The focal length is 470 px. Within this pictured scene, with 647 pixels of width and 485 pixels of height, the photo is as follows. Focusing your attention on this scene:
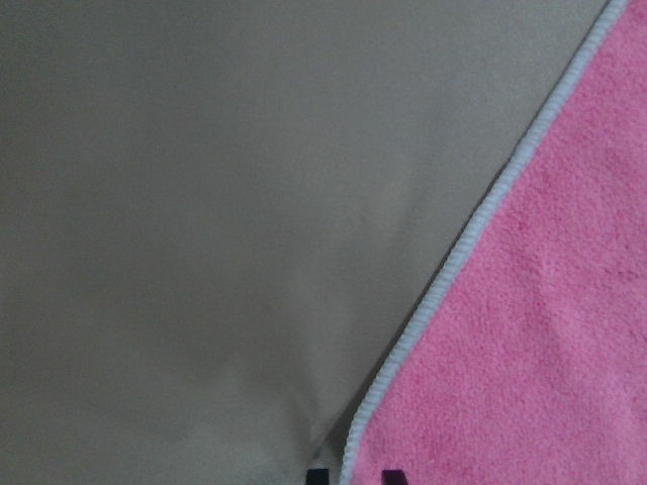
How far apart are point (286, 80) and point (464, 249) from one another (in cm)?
8.8

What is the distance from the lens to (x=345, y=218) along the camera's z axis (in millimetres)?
167

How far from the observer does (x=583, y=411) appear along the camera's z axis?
0.183m

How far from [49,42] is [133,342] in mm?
100

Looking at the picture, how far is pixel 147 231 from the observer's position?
0.512ft

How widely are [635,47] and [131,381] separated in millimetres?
225

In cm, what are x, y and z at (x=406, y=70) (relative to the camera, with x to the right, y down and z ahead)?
(3.0, -6.2, 16.7)

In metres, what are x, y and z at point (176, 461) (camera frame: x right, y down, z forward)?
(-0.051, 0.075, 0.162)

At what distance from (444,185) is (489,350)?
0.064 meters

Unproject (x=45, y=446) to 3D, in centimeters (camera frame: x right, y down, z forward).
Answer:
(-9.2, 6.7, 15.5)

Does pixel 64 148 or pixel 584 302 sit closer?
pixel 64 148

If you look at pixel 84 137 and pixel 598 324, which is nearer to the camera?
pixel 84 137

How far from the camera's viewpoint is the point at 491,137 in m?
0.175

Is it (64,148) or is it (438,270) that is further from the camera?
(438,270)

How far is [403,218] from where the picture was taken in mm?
171

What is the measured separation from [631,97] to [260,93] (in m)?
0.143

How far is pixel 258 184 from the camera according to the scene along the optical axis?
16.1 cm

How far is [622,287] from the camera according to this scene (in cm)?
18.3

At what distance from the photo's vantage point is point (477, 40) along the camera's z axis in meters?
0.171

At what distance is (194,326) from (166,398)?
0.026 m

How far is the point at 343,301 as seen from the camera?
0.169 metres
